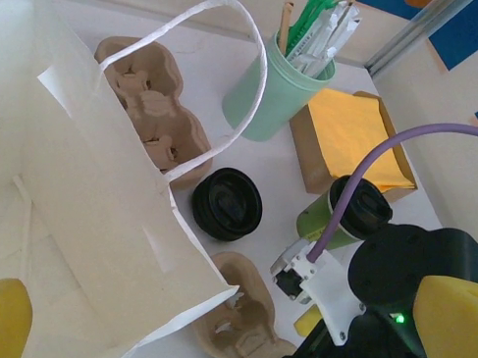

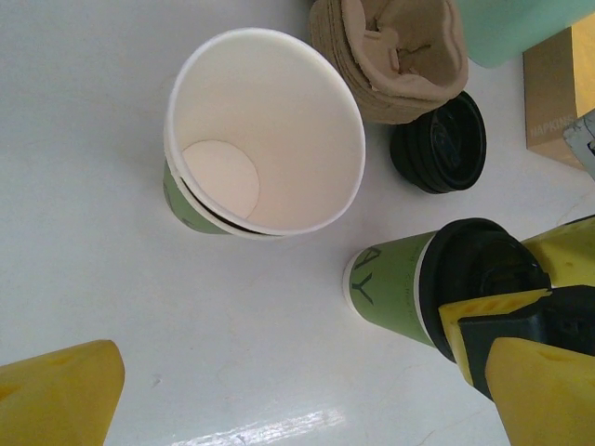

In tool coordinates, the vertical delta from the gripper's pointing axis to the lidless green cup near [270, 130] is 2.6 cm up.
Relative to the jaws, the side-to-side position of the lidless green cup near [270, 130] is 2.0 cm to the left.
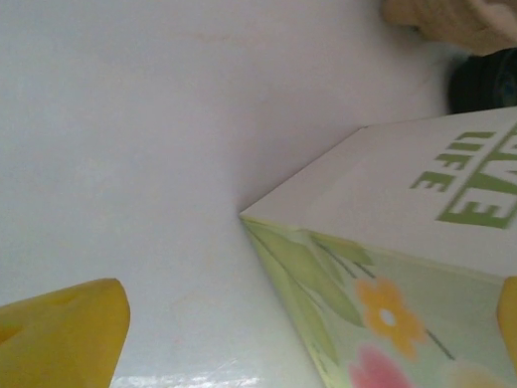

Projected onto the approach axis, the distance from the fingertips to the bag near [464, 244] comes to 2.3 cm.
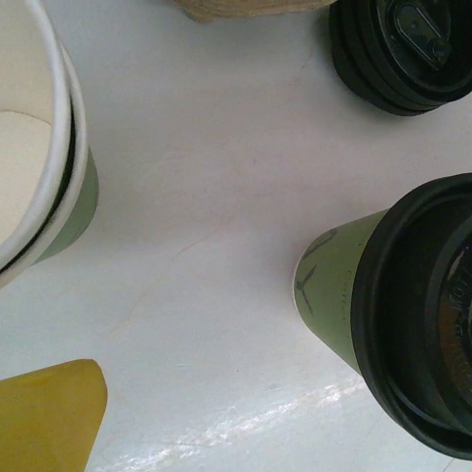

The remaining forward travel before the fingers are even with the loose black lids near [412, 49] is 16.6 cm.
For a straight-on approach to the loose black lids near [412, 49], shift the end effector 6.4 cm to the right and 7.3 cm up.
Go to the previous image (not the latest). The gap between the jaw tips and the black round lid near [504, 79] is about 28.8 cm.
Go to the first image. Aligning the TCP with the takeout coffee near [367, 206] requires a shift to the right.
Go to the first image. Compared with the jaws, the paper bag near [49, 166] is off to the left.
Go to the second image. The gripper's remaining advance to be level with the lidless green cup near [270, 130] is 15.3 cm.
